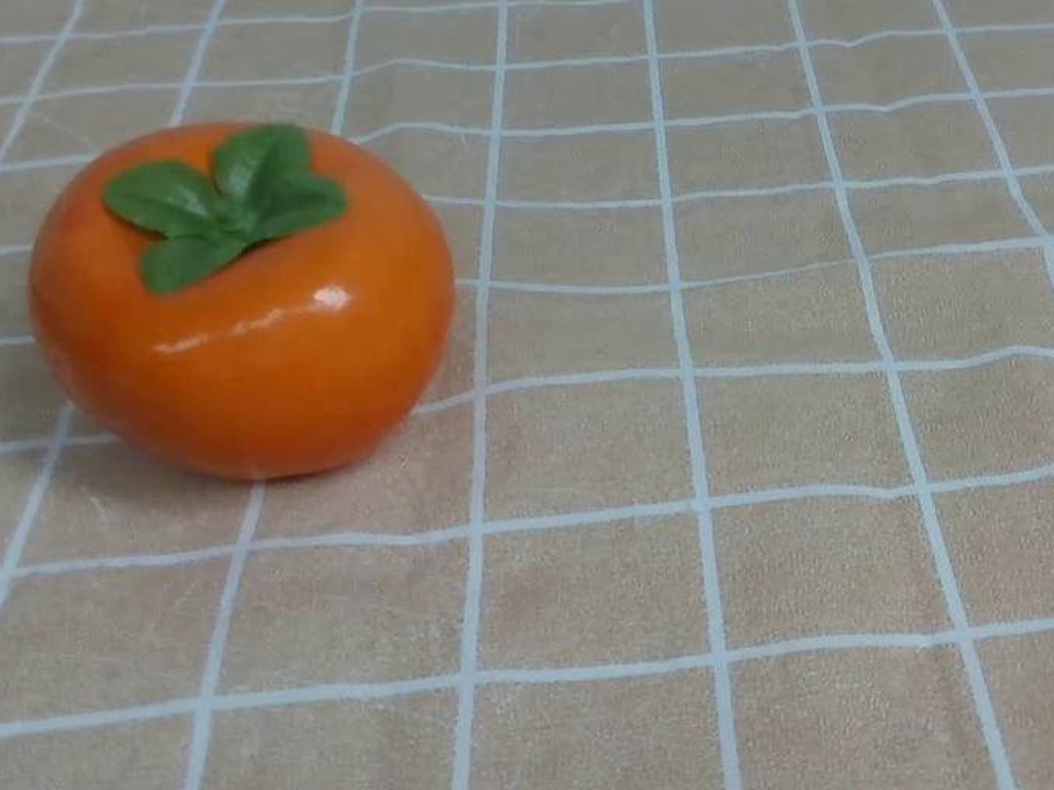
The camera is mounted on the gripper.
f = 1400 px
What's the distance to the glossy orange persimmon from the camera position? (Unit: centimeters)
The camera's distance to the glossy orange persimmon comes out to 27.7 cm.

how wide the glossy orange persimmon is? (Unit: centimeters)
To grasp the glossy orange persimmon, the gripper must open about 8.4 cm.

